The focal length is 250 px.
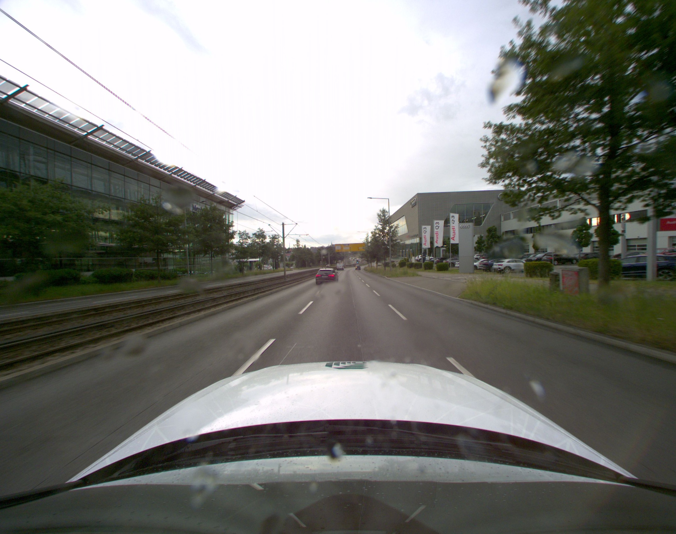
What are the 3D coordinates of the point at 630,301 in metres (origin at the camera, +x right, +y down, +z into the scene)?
(6.08, 0.76, 5.35)

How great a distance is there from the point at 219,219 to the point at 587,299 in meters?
44.0

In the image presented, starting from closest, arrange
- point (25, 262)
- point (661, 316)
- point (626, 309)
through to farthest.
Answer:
point (661, 316), point (626, 309), point (25, 262)

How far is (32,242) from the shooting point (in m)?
16.9

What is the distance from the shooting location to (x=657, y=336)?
447cm

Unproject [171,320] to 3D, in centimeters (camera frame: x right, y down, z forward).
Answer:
(-526, 166, 776)

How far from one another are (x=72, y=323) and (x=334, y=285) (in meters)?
15.2

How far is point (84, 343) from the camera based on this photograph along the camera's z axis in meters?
5.39

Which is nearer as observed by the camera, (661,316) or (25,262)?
(661,316)

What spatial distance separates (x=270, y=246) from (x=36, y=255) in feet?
161

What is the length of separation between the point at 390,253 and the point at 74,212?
33.3 m

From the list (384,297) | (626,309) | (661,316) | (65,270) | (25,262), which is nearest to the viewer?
(661,316)

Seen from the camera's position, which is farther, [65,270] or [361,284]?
[65,270]

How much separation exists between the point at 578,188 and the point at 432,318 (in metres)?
5.14

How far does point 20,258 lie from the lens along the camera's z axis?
1721 cm

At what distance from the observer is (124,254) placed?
2819cm

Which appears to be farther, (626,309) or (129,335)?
(626,309)

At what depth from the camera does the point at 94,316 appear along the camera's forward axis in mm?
8914

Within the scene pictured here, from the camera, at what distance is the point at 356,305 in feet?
32.1

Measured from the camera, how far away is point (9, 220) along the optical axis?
15909mm

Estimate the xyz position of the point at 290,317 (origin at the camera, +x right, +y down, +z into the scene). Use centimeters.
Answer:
(-161, 157, 773)

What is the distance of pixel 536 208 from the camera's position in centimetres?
795

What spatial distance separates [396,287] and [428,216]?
201 ft
